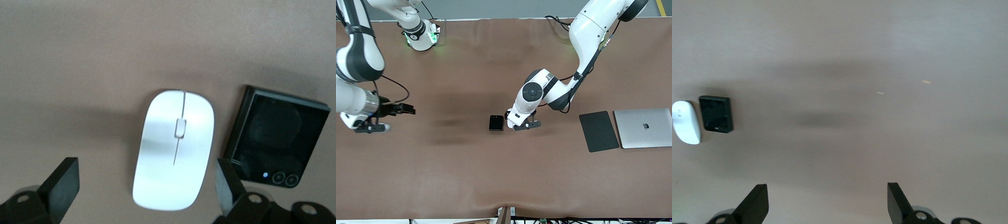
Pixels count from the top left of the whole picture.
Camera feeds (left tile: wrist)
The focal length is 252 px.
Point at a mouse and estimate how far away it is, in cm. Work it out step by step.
Location: (174, 148)
Edges: (140, 145), (208, 158)
Size in pixels = √((208 − 140)² + (158 − 145)²) = 69 px
Real size ≈ 5.6 cm
Distance = focal length × real size ÷ size in pixels = 252 × 5.6 ÷ 69 = 20.5 cm
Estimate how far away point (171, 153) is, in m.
0.20
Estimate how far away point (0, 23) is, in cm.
18.6
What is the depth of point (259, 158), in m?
0.21
